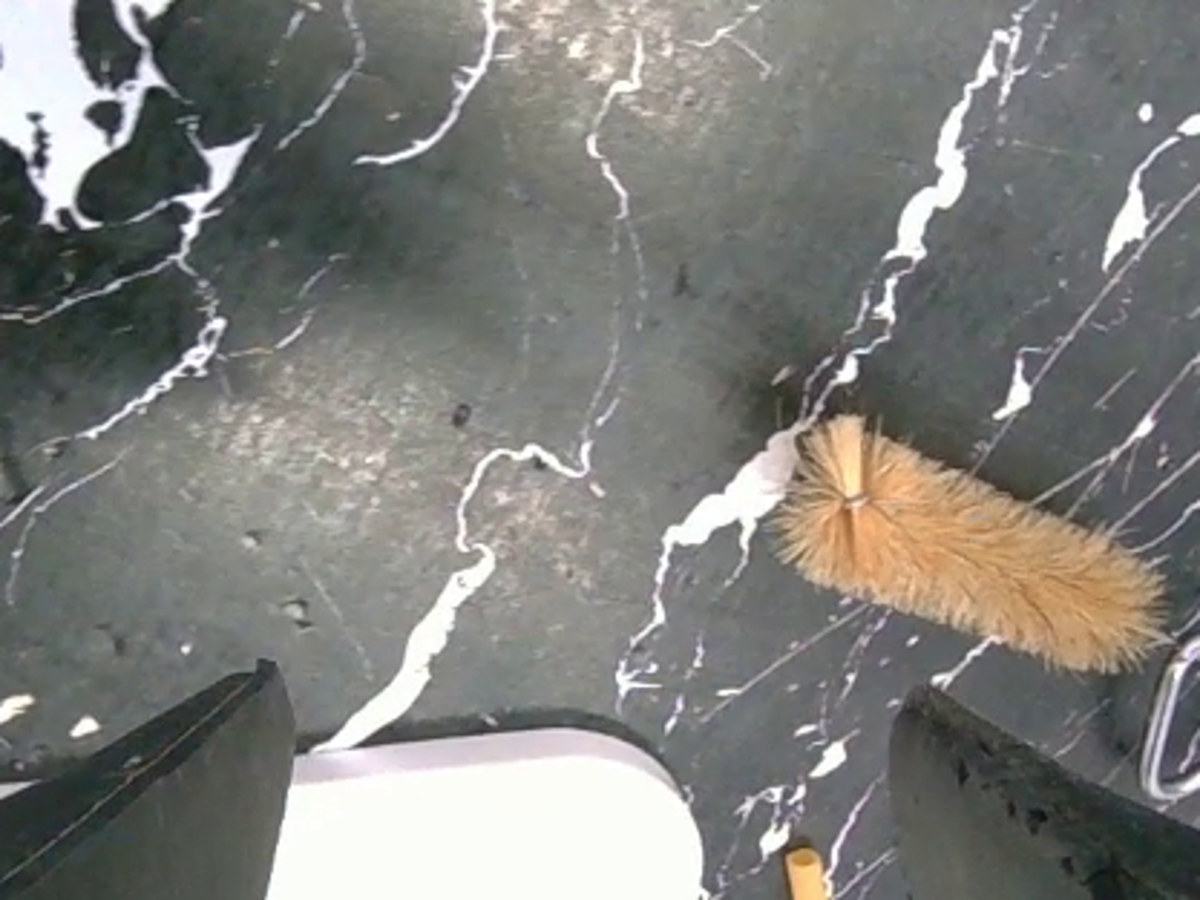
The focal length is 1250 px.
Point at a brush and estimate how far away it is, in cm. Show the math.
Pixel: (974, 553)
Edges: (942, 622), (1002, 494)
Span in the image = √((1002 − 942)² + (622 − 494)²) = 141 px
Physical span ≈ 2.4 cm
Distance = focal length × physical span / span in the image = 1250 × 2.4 / 141 = 21.3 cm
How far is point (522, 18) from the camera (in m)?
0.17
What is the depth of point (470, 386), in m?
0.20
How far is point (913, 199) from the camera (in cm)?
20.1
